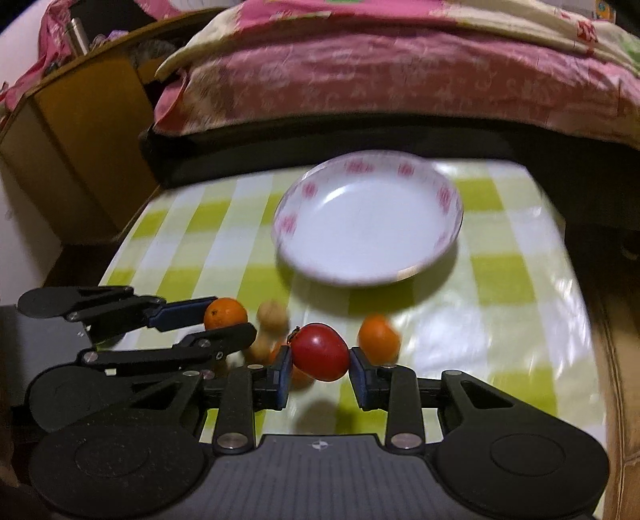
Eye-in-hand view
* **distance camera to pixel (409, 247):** 26.6 cm
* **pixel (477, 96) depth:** 26.6 cm
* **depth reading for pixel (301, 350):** 13.7 cm
